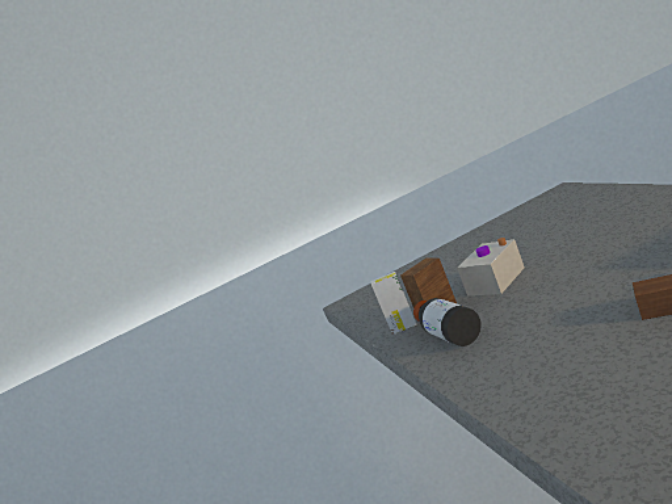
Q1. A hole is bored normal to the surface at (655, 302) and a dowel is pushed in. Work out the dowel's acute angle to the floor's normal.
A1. About 90 degrees.

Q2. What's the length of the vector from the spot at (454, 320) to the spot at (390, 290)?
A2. About 13.3 cm.

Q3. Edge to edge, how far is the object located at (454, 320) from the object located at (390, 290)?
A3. About 2.2 cm.

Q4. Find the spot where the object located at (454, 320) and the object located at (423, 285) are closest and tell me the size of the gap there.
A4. About 0.6 cm.

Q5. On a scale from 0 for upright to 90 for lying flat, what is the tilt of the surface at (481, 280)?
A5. About 0 degrees.

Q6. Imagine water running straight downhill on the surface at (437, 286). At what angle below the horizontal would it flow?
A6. About 90 degrees.

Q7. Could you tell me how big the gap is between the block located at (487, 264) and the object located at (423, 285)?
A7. About 2.2 cm.

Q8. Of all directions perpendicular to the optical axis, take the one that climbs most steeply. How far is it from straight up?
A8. About 14 degrees.

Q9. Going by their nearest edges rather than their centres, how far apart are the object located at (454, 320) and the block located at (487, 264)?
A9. About 7.0 cm.

